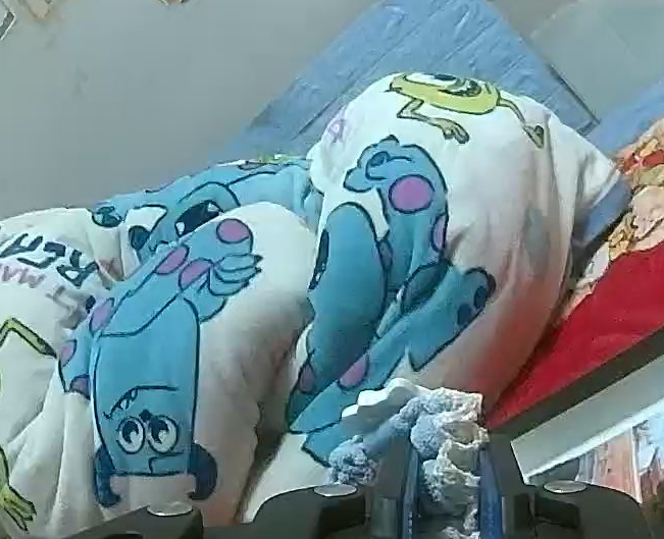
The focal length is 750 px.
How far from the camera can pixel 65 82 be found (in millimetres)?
1509

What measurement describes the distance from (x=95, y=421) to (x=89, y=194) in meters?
1.050

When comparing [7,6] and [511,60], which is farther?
[7,6]

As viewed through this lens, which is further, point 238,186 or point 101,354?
point 238,186

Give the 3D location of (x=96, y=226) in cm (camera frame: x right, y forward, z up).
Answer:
(-28.9, 89.9, 5.2)

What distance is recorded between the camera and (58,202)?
5.297 ft

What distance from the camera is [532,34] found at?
1.246m

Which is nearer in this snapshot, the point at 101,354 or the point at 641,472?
the point at 641,472

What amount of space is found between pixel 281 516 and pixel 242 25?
1.387 metres

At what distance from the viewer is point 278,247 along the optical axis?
697mm

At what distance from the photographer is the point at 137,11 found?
1.421m

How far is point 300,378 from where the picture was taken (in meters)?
0.641

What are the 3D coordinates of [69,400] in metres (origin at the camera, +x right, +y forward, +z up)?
(-0.237, 0.647, -0.115)

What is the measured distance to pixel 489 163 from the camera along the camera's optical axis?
0.620 m

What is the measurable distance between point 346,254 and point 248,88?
89.3 cm

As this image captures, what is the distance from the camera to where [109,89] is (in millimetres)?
1490

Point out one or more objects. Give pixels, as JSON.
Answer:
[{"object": "light-blue crocheted hair tie", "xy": [423, 435]}]

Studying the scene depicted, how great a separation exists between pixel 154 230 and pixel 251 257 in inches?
9.50
